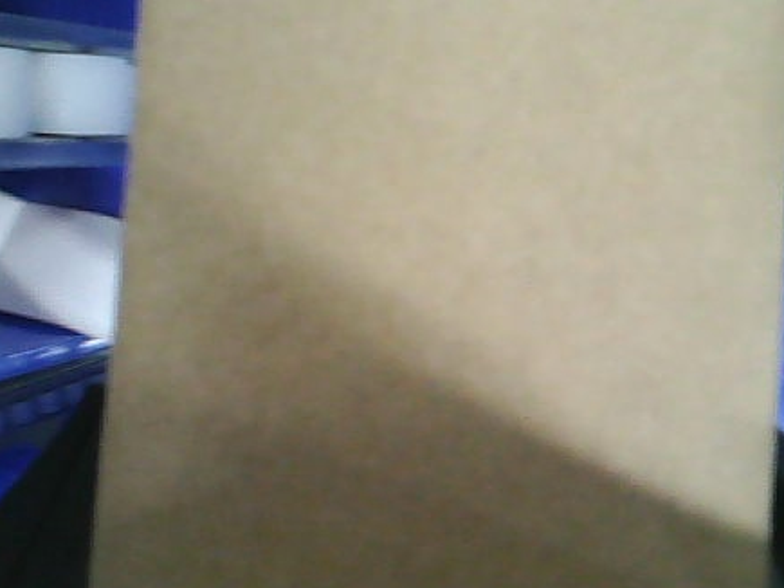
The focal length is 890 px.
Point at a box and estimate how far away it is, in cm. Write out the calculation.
Location: (460, 231)
Edge pixels: (126, 211), (783, 248)
Apparent size = √((783 - 126)² + (248 - 211)²) = 658 px
True size ≈ 5.9 cm
Depth = focal length × true size / apparent size = 890 × 5.9 / 658 = 8.0 cm
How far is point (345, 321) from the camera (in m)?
0.076
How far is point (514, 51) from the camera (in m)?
0.075
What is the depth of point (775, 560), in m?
0.086
